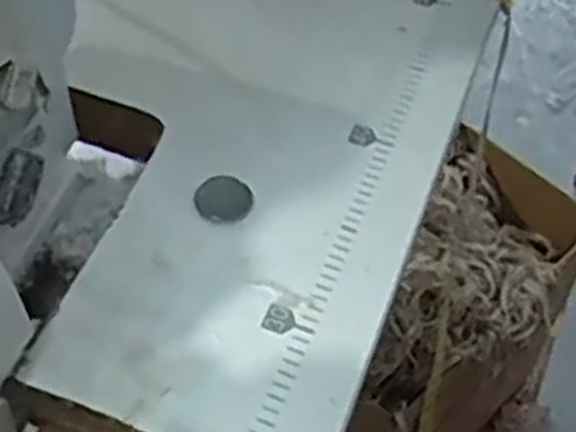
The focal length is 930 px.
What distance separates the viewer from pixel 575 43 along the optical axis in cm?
154.5

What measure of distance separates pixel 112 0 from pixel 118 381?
19.6 cm

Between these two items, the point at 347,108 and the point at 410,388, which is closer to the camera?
the point at 347,108

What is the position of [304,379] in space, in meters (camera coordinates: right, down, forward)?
(0.005, 0.056, 0.325)

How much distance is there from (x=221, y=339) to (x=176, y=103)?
114 millimetres

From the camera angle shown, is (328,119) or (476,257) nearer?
(328,119)

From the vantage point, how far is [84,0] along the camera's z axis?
426 mm

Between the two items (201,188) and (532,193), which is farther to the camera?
(532,193)

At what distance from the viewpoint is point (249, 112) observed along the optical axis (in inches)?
15.67

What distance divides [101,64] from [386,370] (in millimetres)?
417

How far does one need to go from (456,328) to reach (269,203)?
0.464 m

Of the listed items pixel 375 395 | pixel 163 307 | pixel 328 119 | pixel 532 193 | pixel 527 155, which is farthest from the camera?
pixel 527 155

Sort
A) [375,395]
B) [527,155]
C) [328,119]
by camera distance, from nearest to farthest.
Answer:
[328,119]
[375,395]
[527,155]

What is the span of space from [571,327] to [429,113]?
89.3 cm

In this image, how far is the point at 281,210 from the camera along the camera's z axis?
37.0 centimetres

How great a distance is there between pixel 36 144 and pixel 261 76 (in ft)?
0.390

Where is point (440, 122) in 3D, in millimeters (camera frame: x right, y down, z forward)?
(64, -39, 394)

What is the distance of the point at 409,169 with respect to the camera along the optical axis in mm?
380

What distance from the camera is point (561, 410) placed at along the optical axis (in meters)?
1.148

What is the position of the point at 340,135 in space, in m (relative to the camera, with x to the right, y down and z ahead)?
(0.022, -0.034, 0.395)

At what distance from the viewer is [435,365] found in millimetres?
786

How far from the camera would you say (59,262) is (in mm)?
350

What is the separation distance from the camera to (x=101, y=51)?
410mm
